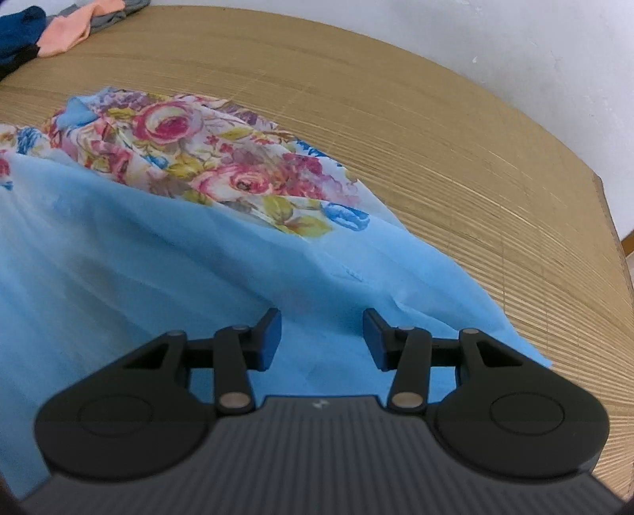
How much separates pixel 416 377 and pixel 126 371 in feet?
0.25

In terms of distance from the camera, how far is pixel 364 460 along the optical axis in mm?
44

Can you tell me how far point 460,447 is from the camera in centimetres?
4.4

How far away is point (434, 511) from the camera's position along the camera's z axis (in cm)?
3.2

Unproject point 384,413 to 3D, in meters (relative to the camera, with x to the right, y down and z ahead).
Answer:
(0.013, 0.030, 0.056)

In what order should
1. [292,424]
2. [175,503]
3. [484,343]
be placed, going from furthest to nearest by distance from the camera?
1. [484,343]
2. [292,424]
3. [175,503]

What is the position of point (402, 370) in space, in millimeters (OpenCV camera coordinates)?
(21, 27, 73)

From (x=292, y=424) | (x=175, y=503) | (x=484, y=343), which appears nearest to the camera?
(x=175, y=503)

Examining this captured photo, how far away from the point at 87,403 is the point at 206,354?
1.73 inches

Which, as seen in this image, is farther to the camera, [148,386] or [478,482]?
[148,386]

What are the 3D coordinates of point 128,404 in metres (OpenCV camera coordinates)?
(-0.045, 0.031, 0.052)

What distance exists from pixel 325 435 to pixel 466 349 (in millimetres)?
54

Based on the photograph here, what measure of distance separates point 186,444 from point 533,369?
0.09 m

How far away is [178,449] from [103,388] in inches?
1.20

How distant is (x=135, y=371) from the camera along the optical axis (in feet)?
0.21

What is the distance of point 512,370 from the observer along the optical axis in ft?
0.21

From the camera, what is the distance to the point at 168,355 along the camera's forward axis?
3.00 inches

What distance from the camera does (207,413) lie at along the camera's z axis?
0.06 metres

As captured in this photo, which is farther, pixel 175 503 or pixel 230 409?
pixel 230 409

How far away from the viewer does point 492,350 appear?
81mm

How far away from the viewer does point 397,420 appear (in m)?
0.05
